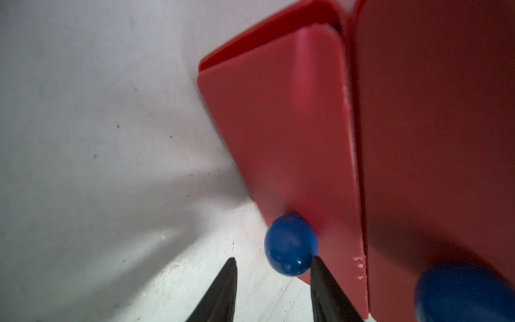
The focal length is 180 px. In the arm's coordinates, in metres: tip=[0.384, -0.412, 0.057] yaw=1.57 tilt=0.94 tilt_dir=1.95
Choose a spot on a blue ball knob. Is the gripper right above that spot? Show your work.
Blue ball knob: at (290, 237)
Where the gripper would land: (264, 263)
Error right in the picture ~ 0.011 m
Error up in the picture ~ 0.012 m
Picture right, in the arm's axes = (cos(yaw), sin(yaw)) = (cos(1.57), sin(1.57)) = (0.001, 1.000)
Picture up, in the arm's axes = (-sin(yaw), cos(yaw)) = (-1.000, 0.001)
Move = error right * picture right + error up * picture up = 0.011 * (0.001, 1.000) + 0.012 * (-1.000, 0.001) = (-0.012, 0.011) m
Target = tip + move = (0.384, -0.412) + (-0.012, 0.011) = (0.372, -0.401) m
Length of the move = sqrt((-0.012)**2 + 0.011**2) = 0.016 m
Lined up (within 0.02 m)? 0.016 < 0.02, so yes
